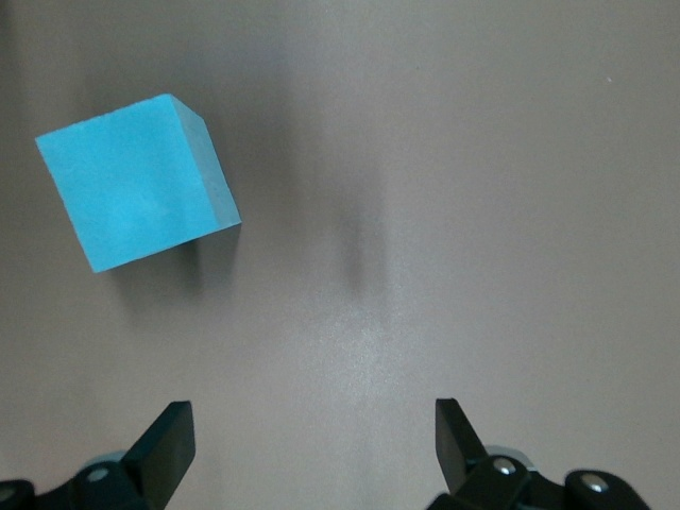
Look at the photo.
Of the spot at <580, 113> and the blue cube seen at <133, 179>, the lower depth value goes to the blue cube seen at <133, 179>.
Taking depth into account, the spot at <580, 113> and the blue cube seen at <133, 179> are 0.250 meters apart.
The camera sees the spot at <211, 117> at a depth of 0.227 meters.
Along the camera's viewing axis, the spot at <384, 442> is 0.263 meters out.
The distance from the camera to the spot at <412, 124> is 0.238 meters.
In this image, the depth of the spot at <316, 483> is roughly 0.262 meters.
